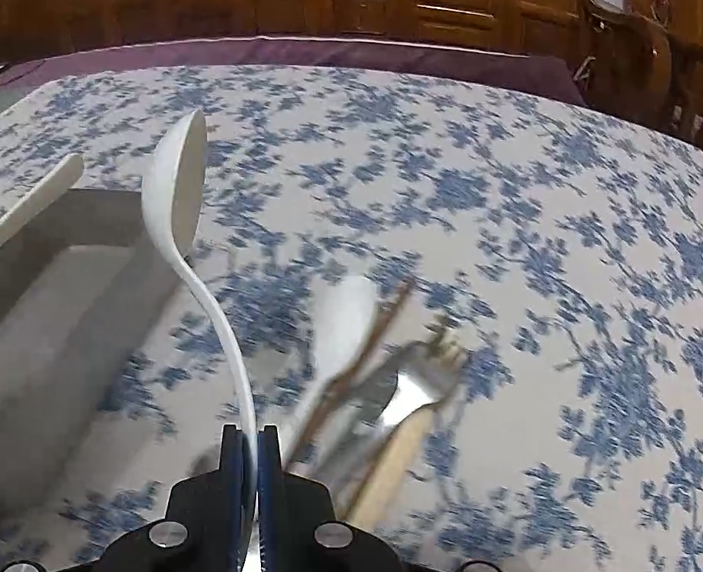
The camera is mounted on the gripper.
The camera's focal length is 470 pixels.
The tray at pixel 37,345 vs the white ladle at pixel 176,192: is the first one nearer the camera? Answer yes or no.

no

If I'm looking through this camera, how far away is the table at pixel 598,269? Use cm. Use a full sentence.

In this image, the depth of the table at pixel 598,269 is roughly 31.9 cm.

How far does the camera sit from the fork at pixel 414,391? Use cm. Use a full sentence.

From the lens, the fork at pixel 414,391 is about 23.0 cm away.

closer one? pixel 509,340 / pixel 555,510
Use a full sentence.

Pixel 509,340 and pixel 555,510 differ in depth, and the closer of them is pixel 555,510.

